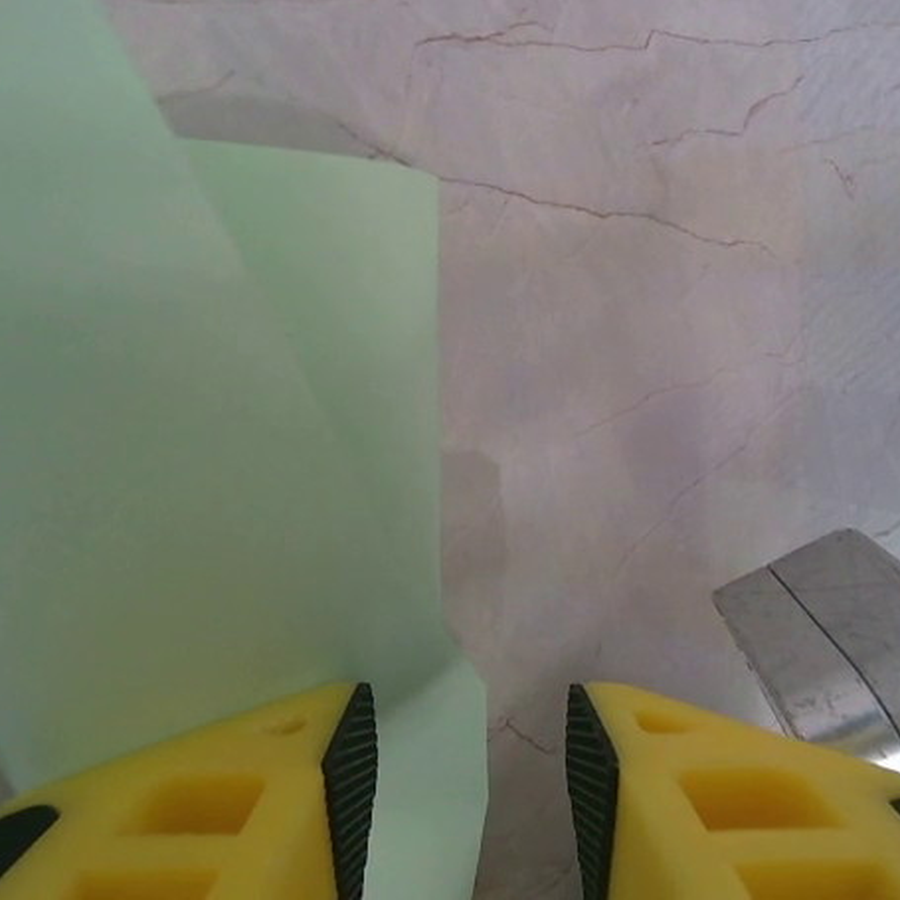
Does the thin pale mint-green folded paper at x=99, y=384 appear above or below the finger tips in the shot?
The thin pale mint-green folded paper at x=99, y=384 appears above the finger tips in the shot.
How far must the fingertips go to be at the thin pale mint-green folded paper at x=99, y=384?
It's 6 cm.
